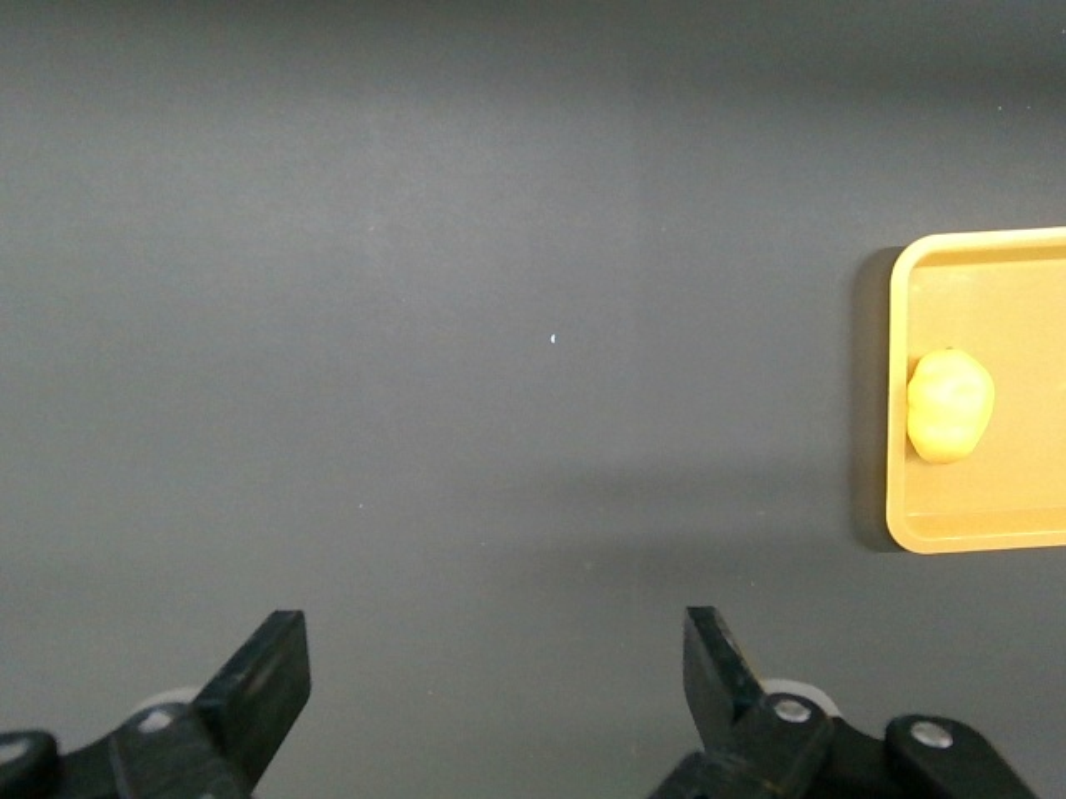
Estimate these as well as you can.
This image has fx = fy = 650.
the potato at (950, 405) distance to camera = 0.489 meters
